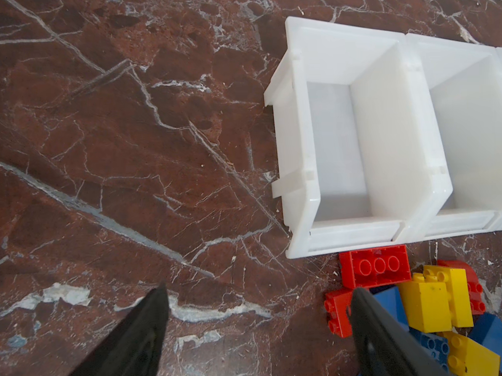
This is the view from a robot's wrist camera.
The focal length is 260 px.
In the plane perpendicular to the gripper's axis, the tool must move to align with the containers at (297, 151) by 1.3 in right and 0.1 in up.
Measured along the approach axis, the fingertips are short of the containers at (297, 151) by 4.6 in.
The approach-axis offset between the TCP and the long red brick at (374, 265) is 4.6 in.
